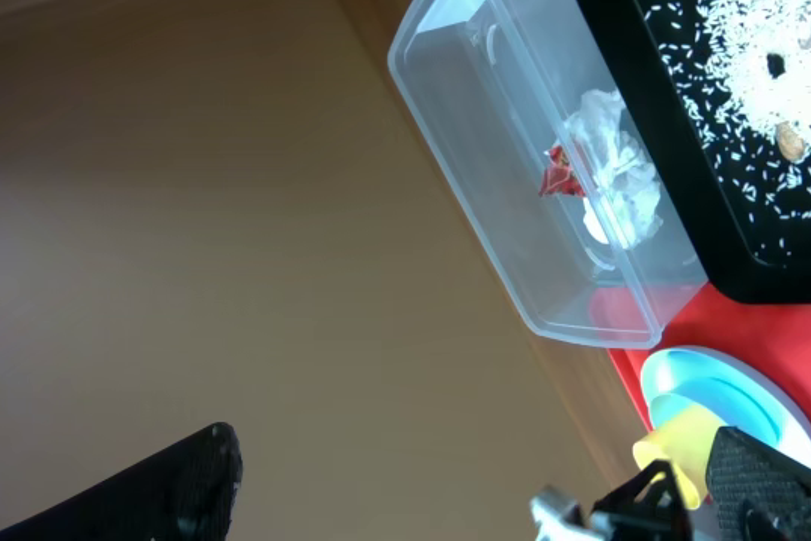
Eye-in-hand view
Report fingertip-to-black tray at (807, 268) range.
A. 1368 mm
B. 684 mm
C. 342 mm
C
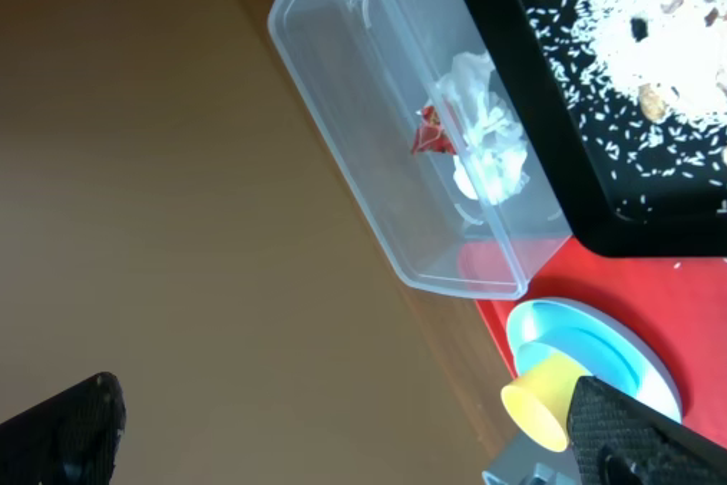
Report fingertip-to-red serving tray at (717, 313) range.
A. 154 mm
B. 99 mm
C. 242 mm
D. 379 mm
D
